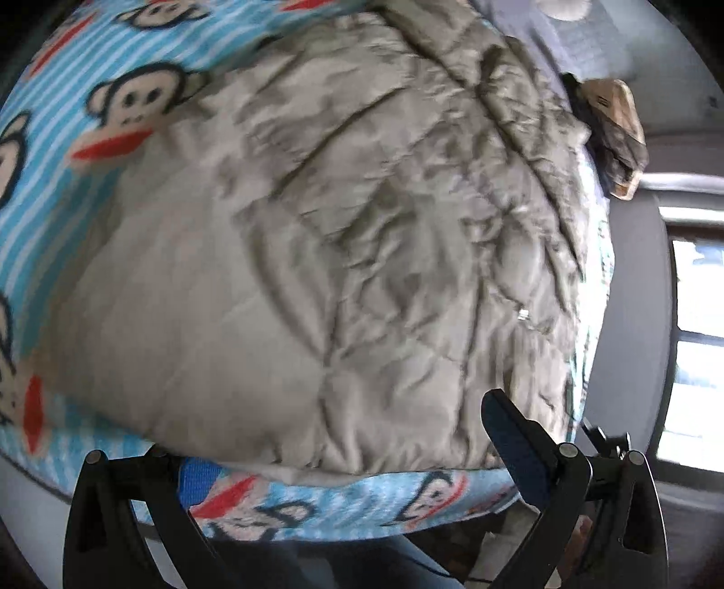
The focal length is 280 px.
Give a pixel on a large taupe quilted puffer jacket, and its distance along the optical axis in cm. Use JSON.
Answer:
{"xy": [316, 253], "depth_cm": 11.4}

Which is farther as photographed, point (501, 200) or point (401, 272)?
point (501, 200)

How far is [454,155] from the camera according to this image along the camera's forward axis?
0.17 m

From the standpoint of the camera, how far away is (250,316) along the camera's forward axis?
90mm

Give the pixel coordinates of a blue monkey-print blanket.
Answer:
[113,104]

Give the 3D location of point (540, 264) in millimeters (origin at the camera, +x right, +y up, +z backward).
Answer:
(190, 47, -254)

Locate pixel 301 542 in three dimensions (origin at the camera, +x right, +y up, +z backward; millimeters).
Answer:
(-43, -159, -137)

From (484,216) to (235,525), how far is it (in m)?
0.26

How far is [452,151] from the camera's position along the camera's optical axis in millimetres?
170

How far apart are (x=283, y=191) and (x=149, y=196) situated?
0.06 metres

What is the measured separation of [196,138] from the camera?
0.268 ft

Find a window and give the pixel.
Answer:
[692,344]

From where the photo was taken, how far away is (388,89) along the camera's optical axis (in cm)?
13.9

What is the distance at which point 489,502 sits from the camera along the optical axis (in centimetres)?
24.1

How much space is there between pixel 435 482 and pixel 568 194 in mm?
382

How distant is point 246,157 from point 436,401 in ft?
0.51

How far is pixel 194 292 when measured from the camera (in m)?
0.08

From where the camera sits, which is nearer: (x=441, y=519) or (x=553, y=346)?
(x=441, y=519)

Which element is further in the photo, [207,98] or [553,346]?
[553,346]

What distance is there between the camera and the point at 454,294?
157 mm
